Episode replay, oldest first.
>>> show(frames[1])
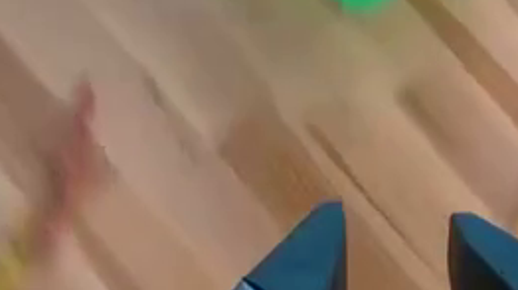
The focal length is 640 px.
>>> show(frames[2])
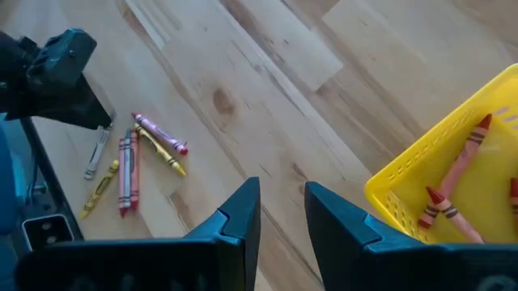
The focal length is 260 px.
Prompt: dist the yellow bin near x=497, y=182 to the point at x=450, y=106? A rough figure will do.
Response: 6cm

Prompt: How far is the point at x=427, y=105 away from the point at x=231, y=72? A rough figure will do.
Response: 18cm

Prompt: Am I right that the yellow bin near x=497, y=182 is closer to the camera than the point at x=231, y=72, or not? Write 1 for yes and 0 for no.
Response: 1

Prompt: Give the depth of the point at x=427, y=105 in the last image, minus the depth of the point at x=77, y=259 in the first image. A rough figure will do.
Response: -14cm

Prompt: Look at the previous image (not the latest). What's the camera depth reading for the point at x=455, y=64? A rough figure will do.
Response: 35cm

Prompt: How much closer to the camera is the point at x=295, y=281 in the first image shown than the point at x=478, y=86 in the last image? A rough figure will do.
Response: 12cm

